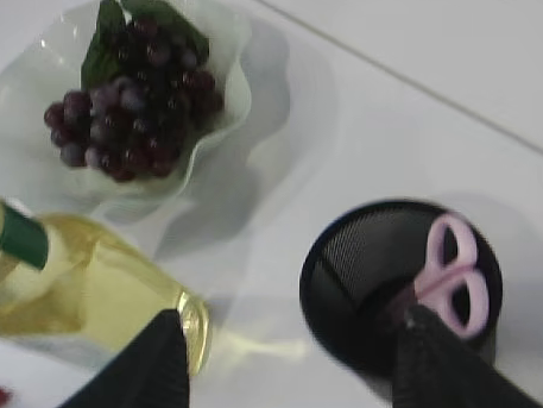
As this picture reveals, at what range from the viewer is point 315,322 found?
247 mm

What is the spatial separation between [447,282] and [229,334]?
6.72 inches

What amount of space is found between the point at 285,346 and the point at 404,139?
0.158 metres

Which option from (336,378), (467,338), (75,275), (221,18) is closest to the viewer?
(467,338)

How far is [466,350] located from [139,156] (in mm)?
325

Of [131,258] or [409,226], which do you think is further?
[131,258]

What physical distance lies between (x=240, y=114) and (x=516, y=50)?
7.64 inches

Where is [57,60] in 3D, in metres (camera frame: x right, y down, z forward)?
(-0.176, -0.118, 0.489)

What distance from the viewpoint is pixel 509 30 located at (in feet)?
1.331

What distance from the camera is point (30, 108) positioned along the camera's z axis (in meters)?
0.475

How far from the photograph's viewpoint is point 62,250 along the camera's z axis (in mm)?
255

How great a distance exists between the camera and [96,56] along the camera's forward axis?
0.406m

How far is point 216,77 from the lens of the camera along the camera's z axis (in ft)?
1.460

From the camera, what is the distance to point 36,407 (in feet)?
1.284

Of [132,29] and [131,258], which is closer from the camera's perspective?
[131,258]

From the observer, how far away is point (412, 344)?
10.3 cm

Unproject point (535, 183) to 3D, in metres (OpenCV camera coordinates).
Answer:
(0.158, -0.012, 0.346)

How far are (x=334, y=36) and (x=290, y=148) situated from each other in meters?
0.106

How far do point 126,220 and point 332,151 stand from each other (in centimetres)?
16.0

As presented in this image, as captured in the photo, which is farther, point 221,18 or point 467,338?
point 221,18

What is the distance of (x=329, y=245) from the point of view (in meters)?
0.265

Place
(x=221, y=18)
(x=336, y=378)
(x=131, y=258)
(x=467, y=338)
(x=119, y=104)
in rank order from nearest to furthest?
(x=467, y=338) < (x=131, y=258) < (x=336, y=378) < (x=119, y=104) < (x=221, y=18)

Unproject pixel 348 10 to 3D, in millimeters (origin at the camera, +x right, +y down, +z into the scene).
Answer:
(62, -155, 466)
